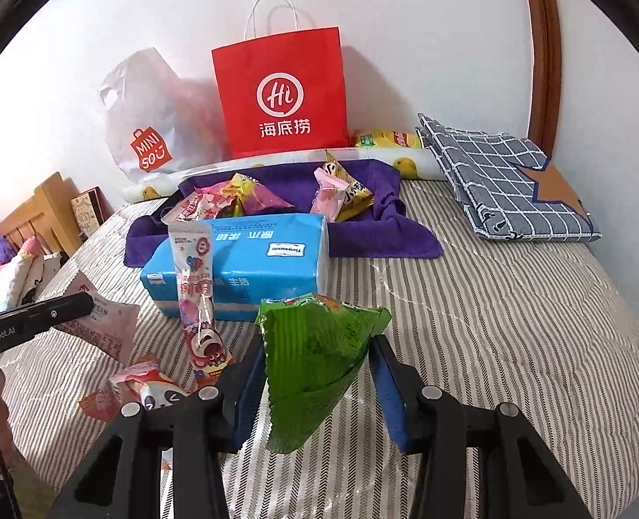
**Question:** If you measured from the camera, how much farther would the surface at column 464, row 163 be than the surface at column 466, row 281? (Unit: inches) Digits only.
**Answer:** 3.7

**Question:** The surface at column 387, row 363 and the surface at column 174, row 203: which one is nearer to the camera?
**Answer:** surface at column 387, row 363

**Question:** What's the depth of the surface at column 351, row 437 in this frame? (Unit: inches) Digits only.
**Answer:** 5.5

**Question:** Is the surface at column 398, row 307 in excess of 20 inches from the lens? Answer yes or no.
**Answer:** no

